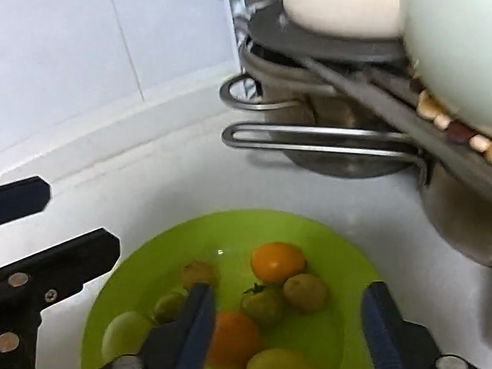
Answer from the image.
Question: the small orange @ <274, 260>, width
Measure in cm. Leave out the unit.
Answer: 3.7

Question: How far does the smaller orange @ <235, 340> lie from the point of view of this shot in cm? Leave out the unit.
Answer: 21.5

